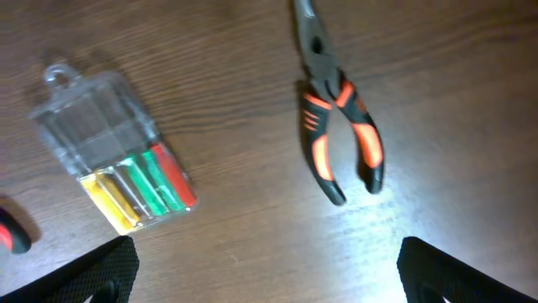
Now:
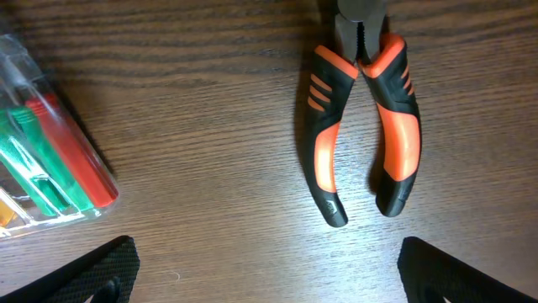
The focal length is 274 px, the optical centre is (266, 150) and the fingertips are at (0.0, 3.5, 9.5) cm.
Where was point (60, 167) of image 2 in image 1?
[167, 184]
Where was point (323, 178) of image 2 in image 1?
[322, 171]
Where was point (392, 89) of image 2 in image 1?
[352, 111]
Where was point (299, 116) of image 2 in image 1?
[303, 136]
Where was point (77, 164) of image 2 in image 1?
[177, 180]
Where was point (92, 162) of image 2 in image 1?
[184, 178]
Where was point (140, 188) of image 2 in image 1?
[210, 194]
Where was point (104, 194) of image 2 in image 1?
[192, 197]
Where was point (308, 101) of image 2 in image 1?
[306, 126]
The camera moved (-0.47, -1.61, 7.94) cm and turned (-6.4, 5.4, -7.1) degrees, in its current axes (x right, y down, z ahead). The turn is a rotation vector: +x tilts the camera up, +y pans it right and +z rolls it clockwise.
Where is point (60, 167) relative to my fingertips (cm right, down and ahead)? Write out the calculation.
In image 1: (167, 184)
Lens distortion: small
Without the rotation = (167, 184) rotated by (6.4, -5.4, 7.1) degrees = (136, 139)
Shift in x = 136 − 60 = 76 px
Pixels from centre = 136 − 266 = -130 px
Depth = (focal length × move right − pixels from centre × move ahead) / shift = (274 × (-0.47) − (-130) × 7.94) / 76 = (-128.78 − (-1032.2)) / 76 = 903.42 / 76 = 11.9 cm
Right of the camera ≈ -9.1 cm
Down from the camera ≈ 0.8 cm
From the fingertips = (right, down, depth) − fingertips = (-9.1, 0.8, 11.9) − (0.0, 3.5, 9.5) = (-9.1, -2.7, 2.4) cm
Would the fingertips close on that exact spot? no
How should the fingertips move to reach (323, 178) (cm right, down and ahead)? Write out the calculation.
In image 1: (322, 171)
Lens distortion: small
Without the rotation = (322, 171) rotated by (6.4, -5.4, 7.1) degrees = (294, 145)
Shift in y = 145 − 178 = -33 px
Pixels from centre = 145 − 150 = -5 px
Depth = (focal length × move down − pixels from centre × move ahead) / shift = (274 × (-1.61) − (-5) × 7.94) / (-33) = (-441.14 − (-39.7)) / (-33) = -401.44 / (-33) = 12.2 cm
Right of the camera = (x − centre x) × depth / focal length = (323 − 266) × 12.2 / 274 = 2.5 cm
Down from the camera = (y − centre y) × depth / focal length = (178 − 150) × 12.2 / 274 = 1.2 cm
From the fingertips = (right, down, depth) − fingertips = (2.5, 1.2, 12.2) − (0.0, 3.5, 9.5) = (2.5, -2.3, 2.7) cm
Would the fingertips close on that exact spot? no
